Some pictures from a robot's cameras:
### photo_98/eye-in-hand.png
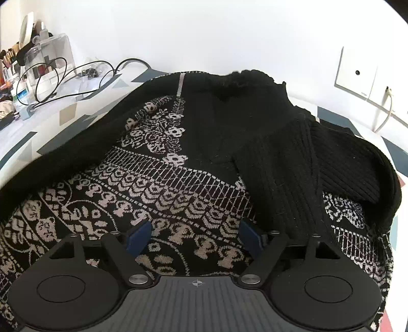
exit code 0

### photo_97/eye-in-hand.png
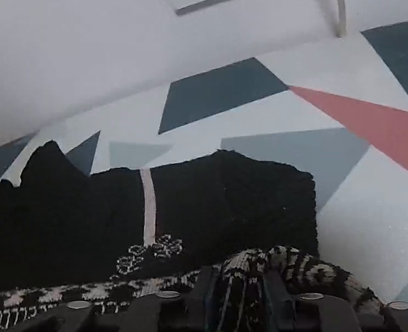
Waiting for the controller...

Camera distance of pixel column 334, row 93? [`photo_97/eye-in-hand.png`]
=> 29.0 cm
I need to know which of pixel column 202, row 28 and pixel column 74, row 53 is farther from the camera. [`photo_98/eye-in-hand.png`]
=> pixel column 74, row 53
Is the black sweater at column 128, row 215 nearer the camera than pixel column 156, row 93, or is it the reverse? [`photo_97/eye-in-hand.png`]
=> the black sweater at column 128, row 215
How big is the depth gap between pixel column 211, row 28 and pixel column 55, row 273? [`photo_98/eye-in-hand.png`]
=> 26.7 cm
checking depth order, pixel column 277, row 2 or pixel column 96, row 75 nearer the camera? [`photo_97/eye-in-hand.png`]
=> pixel column 277, row 2
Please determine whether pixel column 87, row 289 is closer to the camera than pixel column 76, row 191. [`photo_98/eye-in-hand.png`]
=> yes
